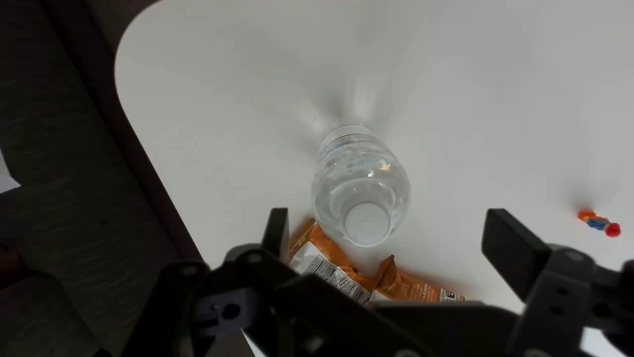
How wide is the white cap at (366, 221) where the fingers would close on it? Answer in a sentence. Edge to edge, the white cap at (366, 221) spans 2.3 cm.
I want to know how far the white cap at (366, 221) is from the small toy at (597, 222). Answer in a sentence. The vector from the white cap at (366, 221) to the small toy at (597, 222) has a length of 31.3 cm.
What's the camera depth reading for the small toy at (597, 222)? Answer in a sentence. In camera coordinates, the small toy at (597, 222) has a depth of 36.3 cm.
